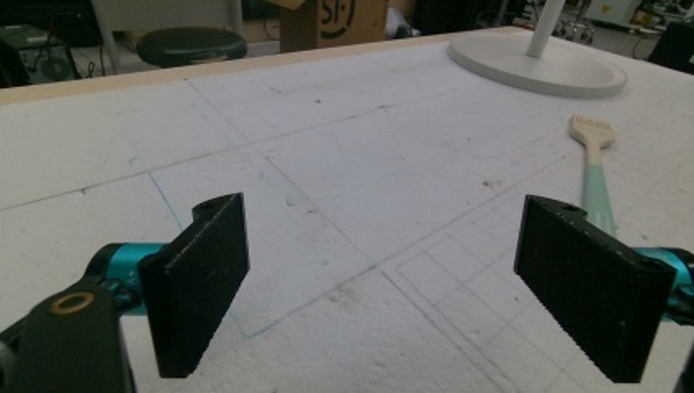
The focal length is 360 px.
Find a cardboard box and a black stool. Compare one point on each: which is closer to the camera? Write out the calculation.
Cardboard box: at (324, 23), depth ≈ 166.1 cm
Black stool: at (177, 46), depth ≈ 101.1 cm
Comparison: 101.1 < 166.1
Closer: black stool
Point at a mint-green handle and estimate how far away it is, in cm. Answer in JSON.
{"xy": [596, 197], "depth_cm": 22.1}
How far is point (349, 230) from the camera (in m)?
0.18
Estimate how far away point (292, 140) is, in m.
0.24
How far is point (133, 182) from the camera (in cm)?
19.1
